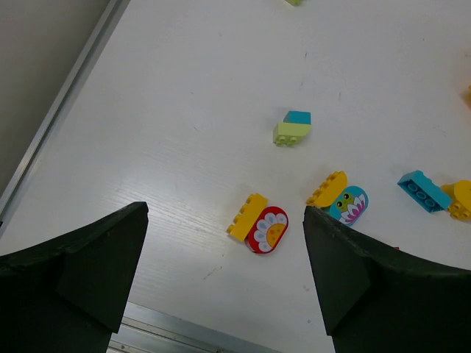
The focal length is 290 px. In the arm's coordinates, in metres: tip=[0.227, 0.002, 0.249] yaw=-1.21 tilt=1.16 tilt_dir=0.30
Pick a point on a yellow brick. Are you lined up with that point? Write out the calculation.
Yellow brick: at (252, 209)
Where the gripper would land if it went straight down: (208, 241)
Offset right in the image ≈ 0.054 m
Offset up in the image ≈ 0.039 m
Image right, in the arm's axes = (cos(yaw), sin(yaw)) = (cos(-1.21), sin(-1.21)) = (0.353, -0.936)
Image up, in the arm's axes = (-sin(yaw), cos(yaw)) = (0.936, 0.353)
Move = offset right × image right + offset up × image up = 0.054 × (0.353, -0.936) + 0.039 × (0.936, 0.353) = (0.056, -0.037) m
New position = tip + move = (0.227, 0.002) + (0.056, -0.037) = (0.283, -0.035) m
Distance to move = √(0.056² + (-0.037)²) = 0.067 m
Lined up (within 0.02 m)? 0.067 ≥ 0.02, so no
